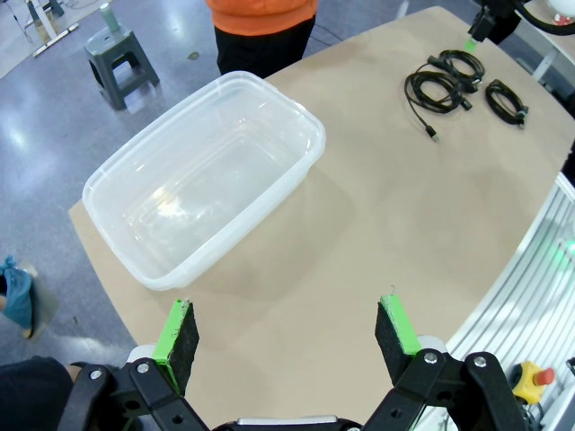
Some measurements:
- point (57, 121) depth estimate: 173.5 centimetres
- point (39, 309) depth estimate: 127.9 centimetres
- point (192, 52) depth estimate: 192.9 centimetres
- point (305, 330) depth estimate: 45.9 centimetres
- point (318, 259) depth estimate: 50.1 centimetres
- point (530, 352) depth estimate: 57.5 centimetres
